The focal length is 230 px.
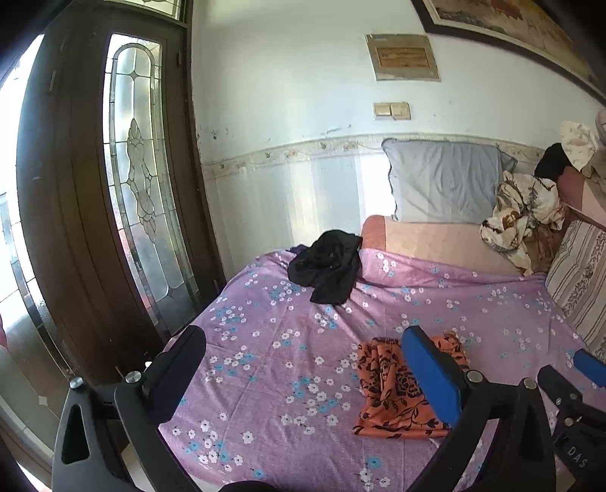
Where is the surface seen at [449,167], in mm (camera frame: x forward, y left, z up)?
(766, -608, 384)

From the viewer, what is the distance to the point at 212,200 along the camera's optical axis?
1223 mm

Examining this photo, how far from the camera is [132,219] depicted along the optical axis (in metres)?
0.769

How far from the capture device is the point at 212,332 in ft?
2.088

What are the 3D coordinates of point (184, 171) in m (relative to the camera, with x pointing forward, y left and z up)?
(1.016, 0.604, 0.451)

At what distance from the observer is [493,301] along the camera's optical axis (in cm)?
57.6

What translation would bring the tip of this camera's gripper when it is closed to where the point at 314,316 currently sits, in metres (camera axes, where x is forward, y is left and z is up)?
(0.549, -0.035, -0.135)

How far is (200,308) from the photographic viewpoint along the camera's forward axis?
3.800 ft

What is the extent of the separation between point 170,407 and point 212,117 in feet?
4.593

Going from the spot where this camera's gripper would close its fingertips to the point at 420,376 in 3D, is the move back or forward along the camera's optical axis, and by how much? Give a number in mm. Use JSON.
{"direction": "back", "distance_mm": 50}

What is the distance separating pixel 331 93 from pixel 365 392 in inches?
44.85

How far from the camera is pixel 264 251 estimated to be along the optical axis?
4.248ft

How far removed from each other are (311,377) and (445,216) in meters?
0.791

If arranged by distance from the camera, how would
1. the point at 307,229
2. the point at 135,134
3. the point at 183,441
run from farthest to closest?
the point at 307,229 → the point at 135,134 → the point at 183,441

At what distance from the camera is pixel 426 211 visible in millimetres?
833

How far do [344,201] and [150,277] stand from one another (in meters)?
0.951

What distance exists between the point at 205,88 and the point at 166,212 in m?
0.788

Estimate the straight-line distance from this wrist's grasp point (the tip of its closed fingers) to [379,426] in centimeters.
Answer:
33.0

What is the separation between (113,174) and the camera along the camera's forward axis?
25.47 inches

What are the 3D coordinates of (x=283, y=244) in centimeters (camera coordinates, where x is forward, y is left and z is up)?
(124.4, 10.3, 8.4)

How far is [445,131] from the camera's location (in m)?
0.787

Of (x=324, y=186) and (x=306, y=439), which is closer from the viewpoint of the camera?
(x=306, y=439)

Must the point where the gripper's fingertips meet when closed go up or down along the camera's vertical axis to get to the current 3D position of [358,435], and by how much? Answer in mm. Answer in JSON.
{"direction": "down", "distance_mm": 270}

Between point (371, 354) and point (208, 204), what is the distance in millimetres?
1127

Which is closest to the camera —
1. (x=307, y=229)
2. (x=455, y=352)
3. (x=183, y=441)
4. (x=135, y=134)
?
(x=183, y=441)

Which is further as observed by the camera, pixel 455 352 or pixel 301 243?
pixel 301 243

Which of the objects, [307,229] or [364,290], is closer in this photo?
[364,290]
